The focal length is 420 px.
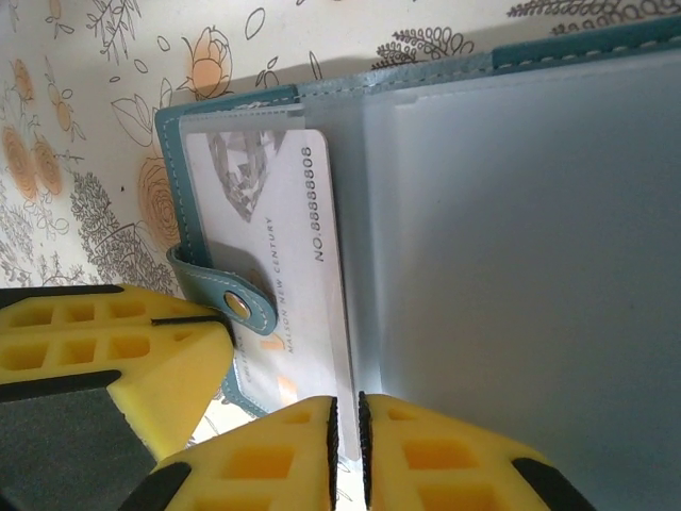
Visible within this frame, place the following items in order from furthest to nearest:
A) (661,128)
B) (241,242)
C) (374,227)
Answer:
(241,242), (374,227), (661,128)

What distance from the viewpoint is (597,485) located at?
8.1cm

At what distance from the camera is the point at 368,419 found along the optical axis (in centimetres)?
7.9

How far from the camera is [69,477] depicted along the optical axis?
10.1cm

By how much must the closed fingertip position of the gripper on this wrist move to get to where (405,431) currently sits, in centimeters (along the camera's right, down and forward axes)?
(1.0, -0.5, -2.1)

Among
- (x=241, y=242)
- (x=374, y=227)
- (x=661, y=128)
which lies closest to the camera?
(x=661, y=128)

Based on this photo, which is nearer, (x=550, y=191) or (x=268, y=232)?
(x=550, y=191)

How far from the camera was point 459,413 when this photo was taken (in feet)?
0.315

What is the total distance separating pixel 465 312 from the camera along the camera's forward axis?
8.5 cm

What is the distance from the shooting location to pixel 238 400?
0.147 metres

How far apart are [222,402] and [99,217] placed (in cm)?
9.9

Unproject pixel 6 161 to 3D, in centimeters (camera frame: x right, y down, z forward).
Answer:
(-19.7, -5.5, 24.0)

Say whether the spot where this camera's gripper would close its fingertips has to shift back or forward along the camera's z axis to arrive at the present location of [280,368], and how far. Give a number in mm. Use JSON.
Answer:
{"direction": "forward", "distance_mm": 28}

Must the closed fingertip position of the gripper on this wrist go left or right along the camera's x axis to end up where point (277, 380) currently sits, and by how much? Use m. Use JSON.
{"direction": "left", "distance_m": 0.021}

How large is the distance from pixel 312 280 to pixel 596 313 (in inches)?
2.30

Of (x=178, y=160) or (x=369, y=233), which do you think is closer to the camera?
(x=369, y=233)

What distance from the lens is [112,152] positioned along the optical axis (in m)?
0.160

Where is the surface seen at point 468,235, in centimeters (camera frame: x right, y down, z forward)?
(2.4, -0.4, 7.9)

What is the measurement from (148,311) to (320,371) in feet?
0.194

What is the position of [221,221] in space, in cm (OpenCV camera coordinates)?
(-3.4, -0.9, 11.7)

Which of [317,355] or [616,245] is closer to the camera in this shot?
[616,245]

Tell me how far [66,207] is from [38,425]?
146 millimetres

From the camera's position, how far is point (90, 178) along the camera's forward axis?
17.8 cm

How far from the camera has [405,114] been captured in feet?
0.256

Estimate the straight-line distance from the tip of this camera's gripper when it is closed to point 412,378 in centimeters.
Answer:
1.8

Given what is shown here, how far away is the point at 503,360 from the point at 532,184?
0.036 m
